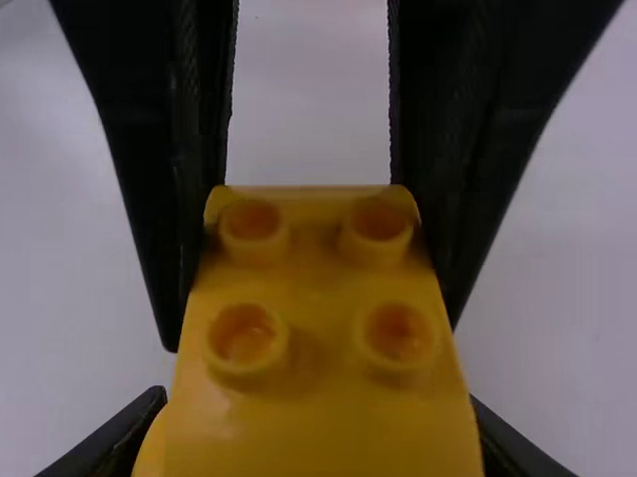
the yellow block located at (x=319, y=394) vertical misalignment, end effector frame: 4 cm up
